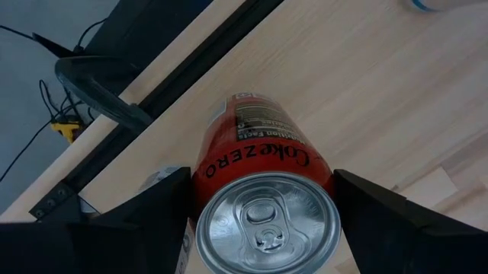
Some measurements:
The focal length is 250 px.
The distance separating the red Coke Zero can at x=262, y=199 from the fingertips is 0.03 m.
